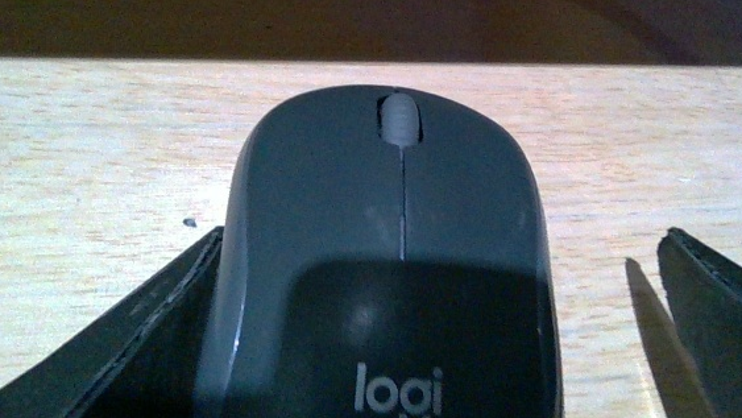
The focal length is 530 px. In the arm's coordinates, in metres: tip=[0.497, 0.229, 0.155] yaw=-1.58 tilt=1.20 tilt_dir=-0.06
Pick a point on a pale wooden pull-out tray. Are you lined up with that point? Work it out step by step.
Pale wooden pull-out tray: at (95, 139)
Where the gripper would land if lowered vertically: (441, 249)
Offset right in the image ≈ -0.073 m
Offset up in the image ≈ 0.023 m
Image right, in the arm's axes = (cos(yaw), sin(yaw)) = (cos(-1.58), sin(-1.58)) = (-0.009, -1.000)
Image up, in the arm's axes = (-sin(yaw), cos(yaw)) = (1.000, -0.009)
Move = offset right × image right + offset up × image up = -0.073 × (-0.009, -1.000) + 0.023 × (1.000, -0.009) = (0.024, 0.073) m
New position = tip + move = (0.497, 0.229) + (0.024, 0.073) = (0.521, 0.302) m
Distance to move = √(0.024² + 0.073²) = 0.077 m
Lined up (within 0.02 m)? 0.077 ≥ 0.02, so no
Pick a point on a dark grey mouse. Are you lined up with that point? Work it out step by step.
Dark grey mouse: at (385, 259)
Where the gripper would land if lowered vertically: (441, 249)
Offset right in the image ≈ -0.012 m
Offset up in the image ≈ -0.011 m
Image right, in the arm's axes = (cos(yaw), sin(yaw)) = (cos(-1.58), sin(-1.58)) = (-0.009, -1.000)
Image up, in the arm's axes = (-sin(yaw), cos(yaw)) = (1.000, -0.009)
Move = offset right × image right + offset up × image up = -0.012 × (-0.009, -1.000) + (-0.011) × (1.000, -0.009) = (-0.011, 0.012) m
New position = tip + move = (0.497, 0.229) + (-0.011, 0.012) = (0.486, 0.241) m
Distance to move = √((-0.011)² + 0.012²) = 0.016 m
Lined up (within 0.02 m)? 0.016 < 0.02, so yes
